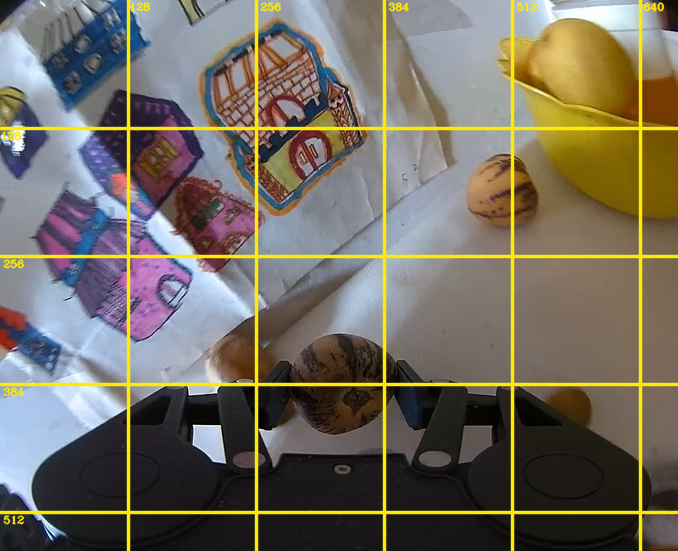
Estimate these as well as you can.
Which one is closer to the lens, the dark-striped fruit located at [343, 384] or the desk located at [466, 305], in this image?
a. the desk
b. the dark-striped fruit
b

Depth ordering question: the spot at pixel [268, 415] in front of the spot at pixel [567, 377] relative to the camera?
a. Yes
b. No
a

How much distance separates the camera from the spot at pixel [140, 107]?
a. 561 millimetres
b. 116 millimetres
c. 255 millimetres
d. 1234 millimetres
b

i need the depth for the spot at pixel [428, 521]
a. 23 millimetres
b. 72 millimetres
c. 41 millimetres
c

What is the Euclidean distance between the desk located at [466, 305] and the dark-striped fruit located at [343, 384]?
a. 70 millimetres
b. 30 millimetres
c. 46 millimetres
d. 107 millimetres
d

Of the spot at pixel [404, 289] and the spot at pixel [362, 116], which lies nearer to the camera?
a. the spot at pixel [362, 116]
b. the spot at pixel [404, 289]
a

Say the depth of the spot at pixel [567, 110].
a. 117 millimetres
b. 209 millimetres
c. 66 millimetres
a

